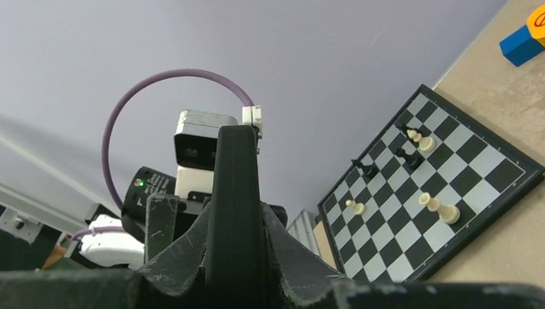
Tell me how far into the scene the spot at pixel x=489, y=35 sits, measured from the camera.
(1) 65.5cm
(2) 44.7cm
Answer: 1
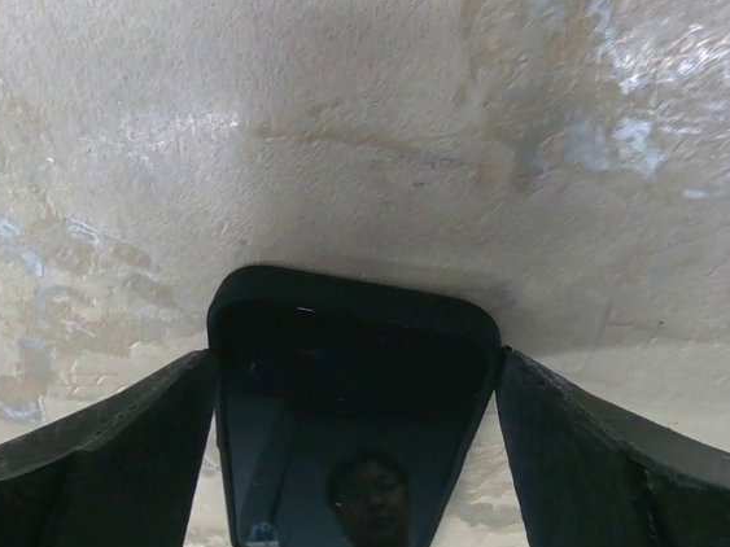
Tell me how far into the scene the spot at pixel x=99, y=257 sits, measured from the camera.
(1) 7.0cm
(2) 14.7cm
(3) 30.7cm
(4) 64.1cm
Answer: 2
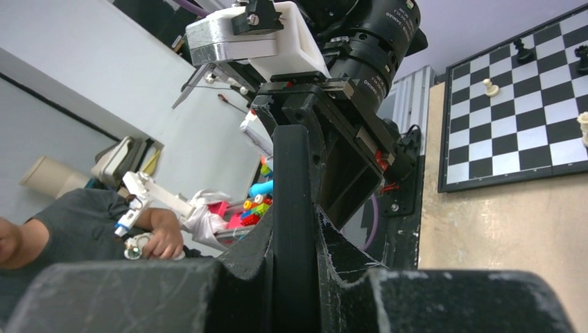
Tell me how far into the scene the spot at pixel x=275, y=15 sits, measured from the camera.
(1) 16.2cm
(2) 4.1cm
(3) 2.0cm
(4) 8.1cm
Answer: 1
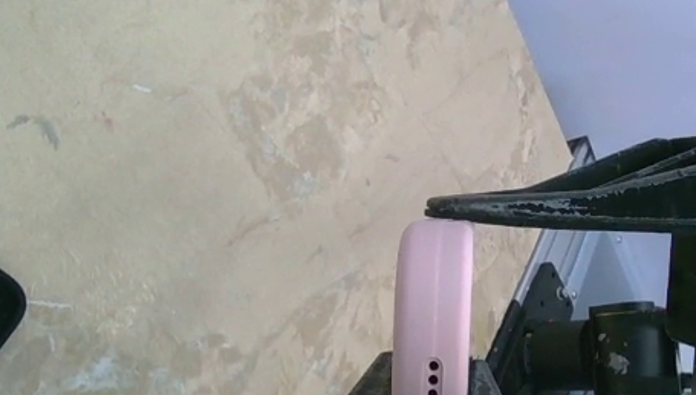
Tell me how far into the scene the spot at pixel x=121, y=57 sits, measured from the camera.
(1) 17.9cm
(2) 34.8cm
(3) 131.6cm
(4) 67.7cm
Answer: 2
